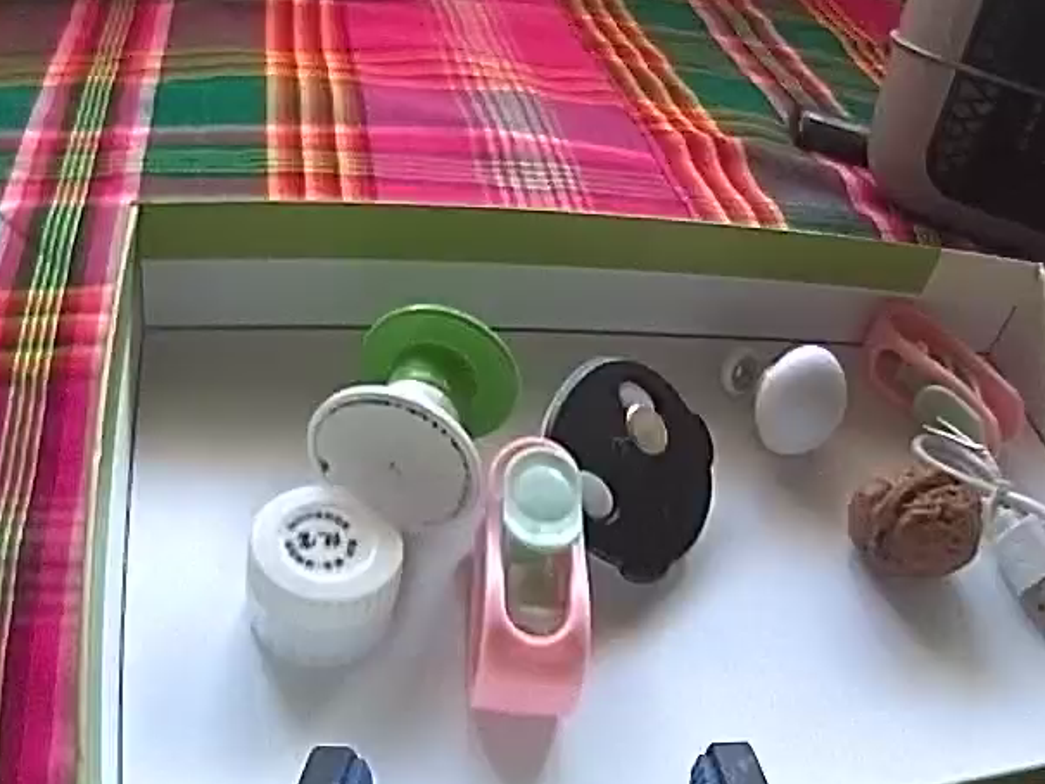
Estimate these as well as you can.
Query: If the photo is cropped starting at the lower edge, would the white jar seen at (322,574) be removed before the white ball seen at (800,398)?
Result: yes
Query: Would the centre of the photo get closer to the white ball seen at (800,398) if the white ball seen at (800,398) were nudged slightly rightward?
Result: no
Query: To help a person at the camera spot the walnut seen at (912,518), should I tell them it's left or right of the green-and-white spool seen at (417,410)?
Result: right
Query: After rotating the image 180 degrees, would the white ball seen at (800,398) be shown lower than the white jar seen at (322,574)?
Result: yes
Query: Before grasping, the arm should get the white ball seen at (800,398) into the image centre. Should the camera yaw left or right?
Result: right
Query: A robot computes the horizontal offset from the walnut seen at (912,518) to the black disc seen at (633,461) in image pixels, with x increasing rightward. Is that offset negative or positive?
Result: negative
